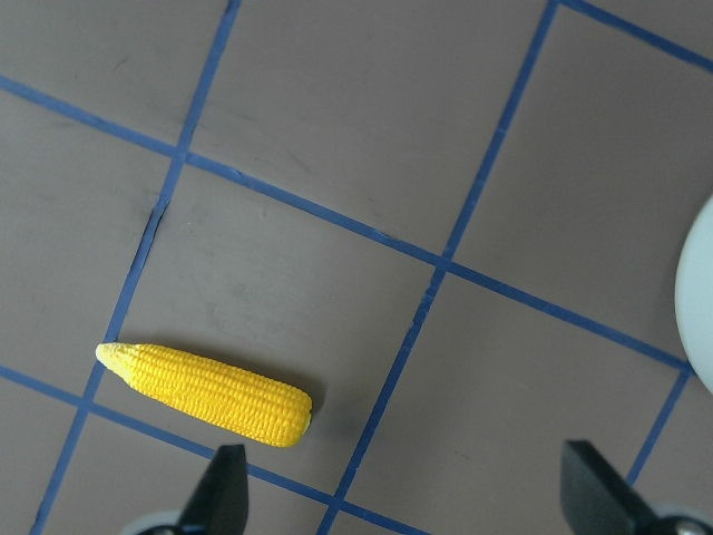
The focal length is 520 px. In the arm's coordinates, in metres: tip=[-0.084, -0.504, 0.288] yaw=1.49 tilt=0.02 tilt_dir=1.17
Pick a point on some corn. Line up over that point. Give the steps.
Corn: at (253, 406)
Going straight down, the gripper lands at: (368, 299)
Offset right in the image ≈ -0.094 m
Offset up in the image ≈ -0.078 m
Image right, in the arm's axes = (cos(yaw), sin(yaw)) = (cos(1.49), sin(1.49)) = (0.081, 0.997)
Image up, in the arm's axes = (-sin(yaw), cos(yaw)) = (-0.997, 0.081)
Move = offset right × image right + offset up × image up = -0.094 × (0.081, 0.997) + (-0.078) × (-0.997, 0.081) = (0.070, -0.100) m
New position = tip + move = (-0.084, -0.504) + (0.070, -0.100) = (-0.014, -0.604) m
Distance to move = √(0.070² + (-0.100)²) = 0.122 m
Lined up already (within 0.02 m)? 0.122 ≥ 0.02, so no
